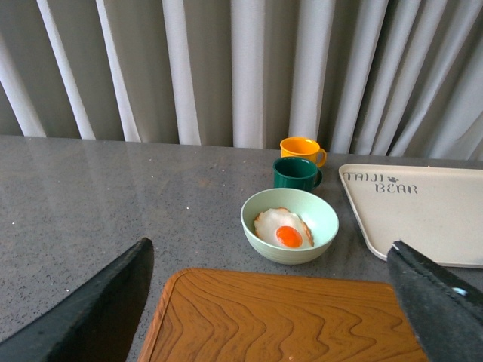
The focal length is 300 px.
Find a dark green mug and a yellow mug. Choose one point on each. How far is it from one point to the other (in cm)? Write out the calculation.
Dark green mug: at (300, 180), depth ≈ 47.0 cm
Yellow mug: at (304, 147), depth ≈ 61.1 cm
Gap in the image plane ≈ 7.8 cm
Depth gap = 61.1 - 47.0 = 14.1 cm
Total distance = √(gap in the image plane² + depth gap²) = √(7.8² + 14.1²) = 16.1 cm
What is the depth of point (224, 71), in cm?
65.0
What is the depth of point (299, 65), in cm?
60.1
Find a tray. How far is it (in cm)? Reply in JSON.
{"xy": [426, 207], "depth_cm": 52.0}
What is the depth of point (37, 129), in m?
0.738
